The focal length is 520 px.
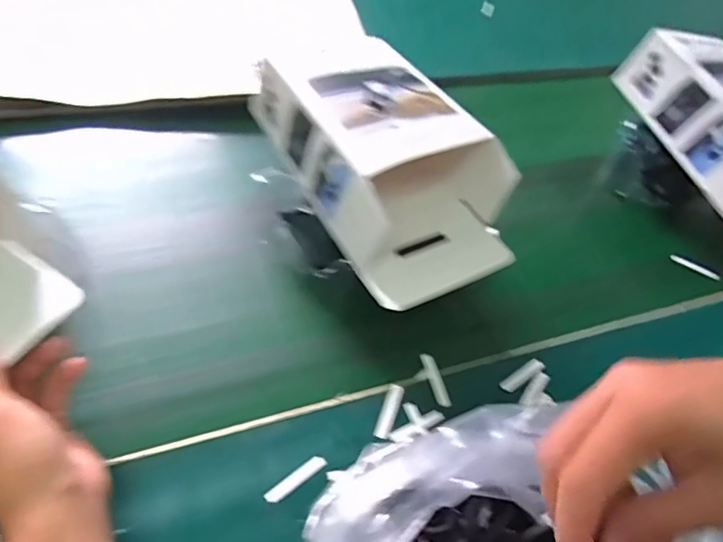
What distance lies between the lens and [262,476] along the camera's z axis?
37.0 centimetres

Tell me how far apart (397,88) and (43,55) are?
0.46 m

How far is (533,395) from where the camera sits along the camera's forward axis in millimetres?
444

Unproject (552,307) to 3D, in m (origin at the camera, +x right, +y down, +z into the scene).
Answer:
(0.297, 0.056, 0.809)

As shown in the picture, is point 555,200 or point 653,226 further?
point 555,200

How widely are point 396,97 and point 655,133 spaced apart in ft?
1.09

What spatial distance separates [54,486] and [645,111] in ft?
2.16

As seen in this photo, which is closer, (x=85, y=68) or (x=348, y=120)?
(x=348, y=120)

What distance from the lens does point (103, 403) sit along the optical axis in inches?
16.45

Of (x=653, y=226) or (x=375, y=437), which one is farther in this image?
(x=653, y=226)

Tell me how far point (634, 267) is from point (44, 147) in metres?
0.68

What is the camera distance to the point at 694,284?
596 mm

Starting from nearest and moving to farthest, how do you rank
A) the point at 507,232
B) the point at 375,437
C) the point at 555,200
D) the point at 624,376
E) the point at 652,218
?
the point at 624,376
the point at 375,437
the point at 652,218
the point at 555,200
the point at 507,232

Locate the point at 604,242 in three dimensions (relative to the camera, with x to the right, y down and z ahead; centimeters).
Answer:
(32.1, -3.8, 68.8)

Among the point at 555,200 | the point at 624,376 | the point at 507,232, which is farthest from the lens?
the point at 507,232

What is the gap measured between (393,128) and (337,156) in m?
0.05

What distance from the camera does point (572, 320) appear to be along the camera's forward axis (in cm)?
77.6

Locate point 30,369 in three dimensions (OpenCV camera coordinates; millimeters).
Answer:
(-213, 63, 335)

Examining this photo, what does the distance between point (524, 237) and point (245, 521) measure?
0.65 metres

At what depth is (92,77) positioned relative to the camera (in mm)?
597

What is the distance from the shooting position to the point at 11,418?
0.29 meters

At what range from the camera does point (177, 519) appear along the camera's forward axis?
34.2 centimetres

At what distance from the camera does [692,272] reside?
1.934ft
